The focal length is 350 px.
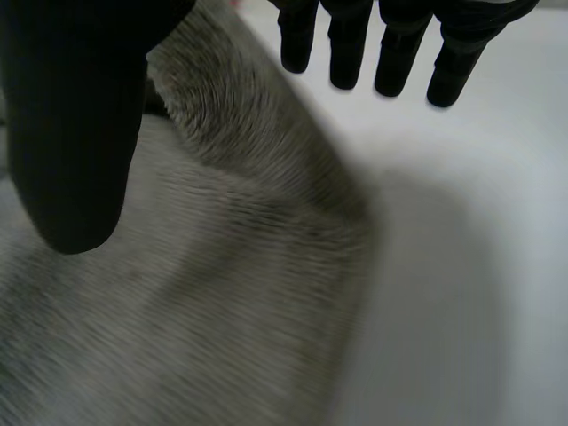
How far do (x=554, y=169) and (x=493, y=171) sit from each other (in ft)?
0.117

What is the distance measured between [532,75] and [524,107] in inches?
2.78

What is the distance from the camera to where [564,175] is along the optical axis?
0.202 m

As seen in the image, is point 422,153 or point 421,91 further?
point 421,91

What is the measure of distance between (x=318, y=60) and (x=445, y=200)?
24.0 centimetres

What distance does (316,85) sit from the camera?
1.064 feet

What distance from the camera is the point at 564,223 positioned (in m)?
0.174

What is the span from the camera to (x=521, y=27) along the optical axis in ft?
1.382

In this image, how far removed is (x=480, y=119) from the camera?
256 millimetres

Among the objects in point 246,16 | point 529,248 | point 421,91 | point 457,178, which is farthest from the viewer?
point 246,16

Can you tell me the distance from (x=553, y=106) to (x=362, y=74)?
0.155m

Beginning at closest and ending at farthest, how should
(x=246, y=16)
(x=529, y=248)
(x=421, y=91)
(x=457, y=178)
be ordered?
(x=529, y=248)
(x=457, y=178)
(x=421, y=91)
(x=246, y=16)

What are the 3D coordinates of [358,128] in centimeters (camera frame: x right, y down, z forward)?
(5.7, -6.1, 26.1)

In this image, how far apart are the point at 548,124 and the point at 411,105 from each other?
9.5cm

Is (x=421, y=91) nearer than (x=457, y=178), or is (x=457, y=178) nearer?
(x=457, y=178)

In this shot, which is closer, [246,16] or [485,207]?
[485,207]

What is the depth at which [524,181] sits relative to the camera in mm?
201

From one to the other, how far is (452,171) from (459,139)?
40 mm

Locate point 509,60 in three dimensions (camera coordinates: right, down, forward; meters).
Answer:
(0.224, -0.146, 0.338)

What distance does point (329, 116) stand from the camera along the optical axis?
0.278 m

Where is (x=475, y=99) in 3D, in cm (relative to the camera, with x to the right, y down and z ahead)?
(15.7, -8.9, 28.0)

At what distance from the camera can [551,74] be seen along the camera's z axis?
1.008 feet

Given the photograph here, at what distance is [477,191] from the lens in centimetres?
19.8
